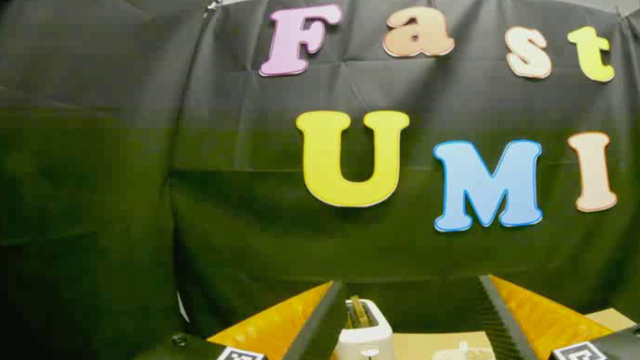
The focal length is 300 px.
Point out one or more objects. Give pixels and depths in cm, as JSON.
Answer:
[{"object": "white toaster", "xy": [365, 351], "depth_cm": 56.8}]

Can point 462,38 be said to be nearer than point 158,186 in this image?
Yes

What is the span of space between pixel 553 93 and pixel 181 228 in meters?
1.48

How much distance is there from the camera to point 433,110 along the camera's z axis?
872 millimetres

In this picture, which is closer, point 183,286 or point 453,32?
point 453,32

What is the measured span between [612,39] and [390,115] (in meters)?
1.03

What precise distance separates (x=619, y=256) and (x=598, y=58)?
0.86 m

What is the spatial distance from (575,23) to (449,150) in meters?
0.85

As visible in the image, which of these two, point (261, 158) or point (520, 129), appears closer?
point (520, 129)

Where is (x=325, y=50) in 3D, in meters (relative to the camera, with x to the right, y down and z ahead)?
(-0.004, -0.533, 0.997)

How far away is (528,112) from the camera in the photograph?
0.77 m

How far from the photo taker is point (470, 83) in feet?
2.73

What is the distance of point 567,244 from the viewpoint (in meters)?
0.70

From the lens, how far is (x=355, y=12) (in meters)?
0.98

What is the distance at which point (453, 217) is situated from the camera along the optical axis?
0.84m

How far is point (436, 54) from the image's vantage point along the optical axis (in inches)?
34.60

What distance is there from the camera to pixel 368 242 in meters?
0.91

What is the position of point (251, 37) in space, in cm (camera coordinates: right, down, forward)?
(-32.2, -63.7, 107.3)
